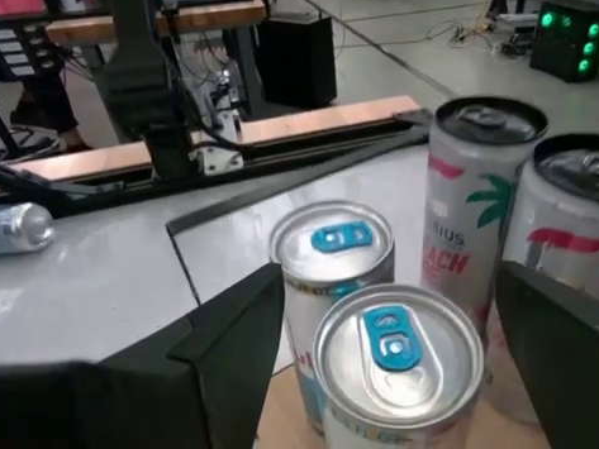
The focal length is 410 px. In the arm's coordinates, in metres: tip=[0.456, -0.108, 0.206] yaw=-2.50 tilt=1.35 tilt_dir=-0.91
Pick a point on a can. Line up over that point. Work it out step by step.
Can: at (398, 342)
Where the gripper would land: (389, 357)
Gap right in the image ~ 0.004 m
Gap up in the image ~ 0.006 m
Image right, in the arm's axes = (cos(yaw), sin(yaw)) = (cos(-2.50), sin(-2.50)) = (-0.801, -0.598)
Image up, in the arm's axes = (-sin(yaw), cos(yaw)) = (0.598, -0.801)
Move = gap right * image right + gap up * image up = 0.004 * (-0.801, -0.598) + 0.006 * (0.598, -0.801) = (0.000, -0.007) m
New position = tip + move = (0.456, -0.108) + (0.000, -0.007) = (0.456, -0.115) m
Distance to move = sqrt(0.000**2 + (-0.007)**2) = 0.007 m
Lined up before moving (within 0.02 m)? 0.007 < 0.02, so yes
